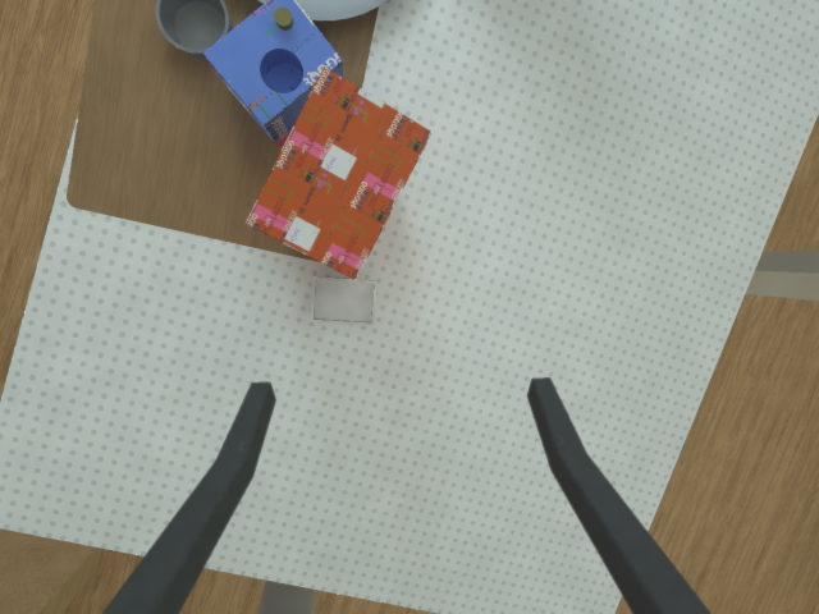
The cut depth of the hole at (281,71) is 2.8 cm.
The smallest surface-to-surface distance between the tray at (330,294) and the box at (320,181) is 1.1 cm.
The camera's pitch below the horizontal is 79°.
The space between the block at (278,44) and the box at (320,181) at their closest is 4.2 cm.
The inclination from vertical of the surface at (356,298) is 90°.
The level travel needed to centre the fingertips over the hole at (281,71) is 22.7 cm.
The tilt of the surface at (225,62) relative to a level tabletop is 0°.
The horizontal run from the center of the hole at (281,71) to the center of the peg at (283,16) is 4.3 cm.
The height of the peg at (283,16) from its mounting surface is 0.7 cm.
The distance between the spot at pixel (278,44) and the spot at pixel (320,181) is 20.1 cm.
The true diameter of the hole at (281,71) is 3.9 cm.
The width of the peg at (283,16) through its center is 1.6 cm.
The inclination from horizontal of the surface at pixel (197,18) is 0°.
